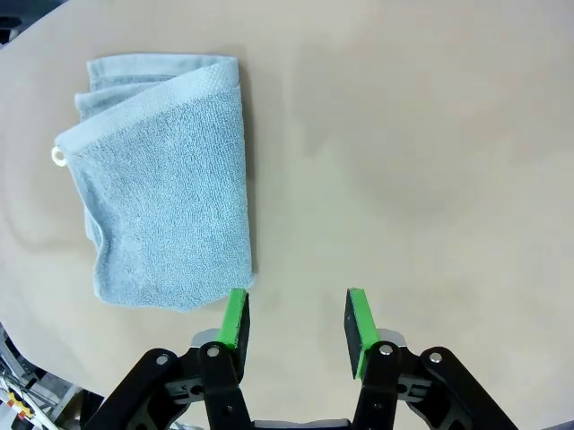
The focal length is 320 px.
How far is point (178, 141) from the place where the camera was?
225 millimetres

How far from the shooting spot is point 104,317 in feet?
1.220

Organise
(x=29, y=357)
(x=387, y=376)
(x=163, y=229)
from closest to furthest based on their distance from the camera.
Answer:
(x=387, y=376)
(x=163, y=229)
(x=29, y=357)

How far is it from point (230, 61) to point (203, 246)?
150 millimetres

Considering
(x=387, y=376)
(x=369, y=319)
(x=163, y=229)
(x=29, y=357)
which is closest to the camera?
(x=387, y=376)

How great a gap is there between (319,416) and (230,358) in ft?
1.112

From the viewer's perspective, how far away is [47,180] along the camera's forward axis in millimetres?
299

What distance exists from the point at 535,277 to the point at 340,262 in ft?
0.600

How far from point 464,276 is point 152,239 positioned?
27.3cm

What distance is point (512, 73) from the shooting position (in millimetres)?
173

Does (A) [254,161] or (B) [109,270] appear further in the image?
(B) [109,270]

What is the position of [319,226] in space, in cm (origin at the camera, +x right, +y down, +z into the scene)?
(2.4, 0.3, 25.3)

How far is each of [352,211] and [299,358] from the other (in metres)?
0.173

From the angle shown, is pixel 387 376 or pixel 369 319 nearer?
pixel 387 376

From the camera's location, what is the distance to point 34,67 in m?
0.244

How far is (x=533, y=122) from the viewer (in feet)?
0.598

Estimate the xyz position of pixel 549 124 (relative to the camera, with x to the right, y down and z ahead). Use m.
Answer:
(0.195, -0.073, 0.179)

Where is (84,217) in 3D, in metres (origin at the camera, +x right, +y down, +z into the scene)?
(-0.219, -0.005, 0.303)

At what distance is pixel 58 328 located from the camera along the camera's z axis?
1.400 feet

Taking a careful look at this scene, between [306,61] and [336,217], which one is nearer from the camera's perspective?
[306,61]

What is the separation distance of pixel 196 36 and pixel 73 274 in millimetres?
325

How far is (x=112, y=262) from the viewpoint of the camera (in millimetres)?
281

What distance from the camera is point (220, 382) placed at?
0.086 m
